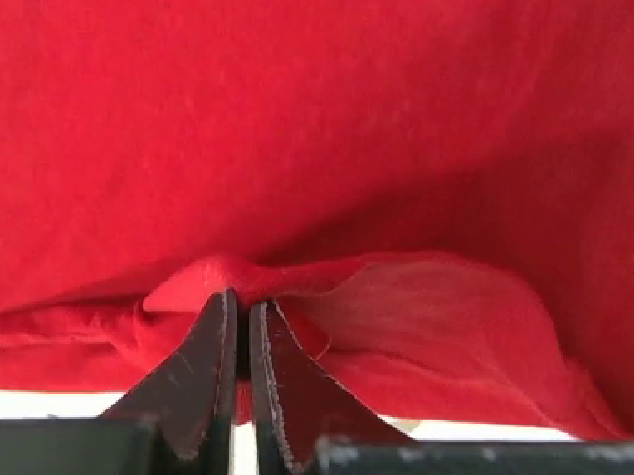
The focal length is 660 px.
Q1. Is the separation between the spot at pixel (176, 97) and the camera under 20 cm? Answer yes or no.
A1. no

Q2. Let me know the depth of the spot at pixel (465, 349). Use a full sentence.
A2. The estimated depth of the spot at pixel (465, 349) from the camera is 26.6 cm.

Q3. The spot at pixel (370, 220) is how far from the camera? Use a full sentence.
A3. The depth of the spot at pixel (370, 220) is 27.7 cm.

